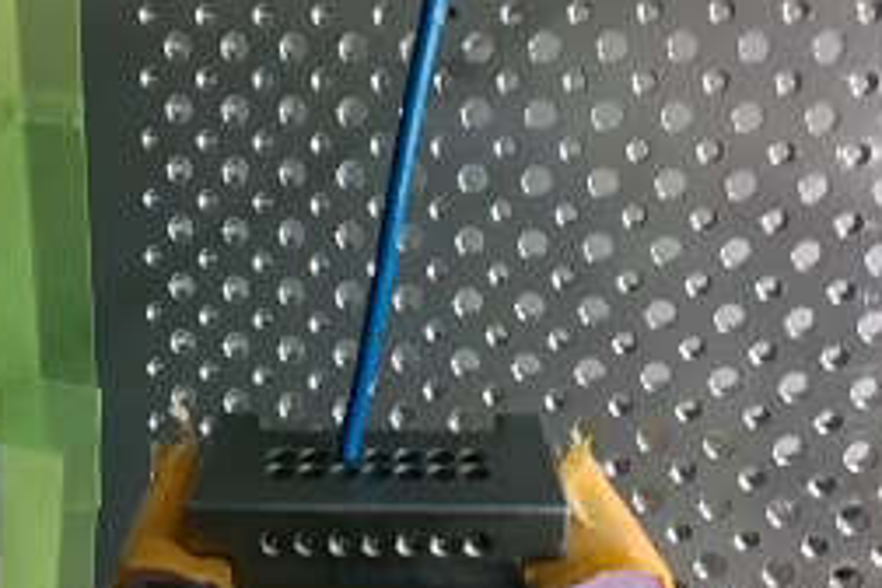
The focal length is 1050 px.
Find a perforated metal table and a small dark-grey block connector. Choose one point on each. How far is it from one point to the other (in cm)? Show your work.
Perforated metal table: at (845, 320), depth ≈ 31.3 cm
Small dark-grey block connector: at (386, 481), depth ≈ 11.6 cm
Gap across the image ≈ 14.2 cm
Depth gap = 31.3 - 11.6 = 19.7 cm
Total distance = √(gap across the image² + depth gap²) = √(14.2² + 19.7²) = 24.3 cm
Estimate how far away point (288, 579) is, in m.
0.115
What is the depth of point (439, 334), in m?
0.348
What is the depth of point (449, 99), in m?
0.329
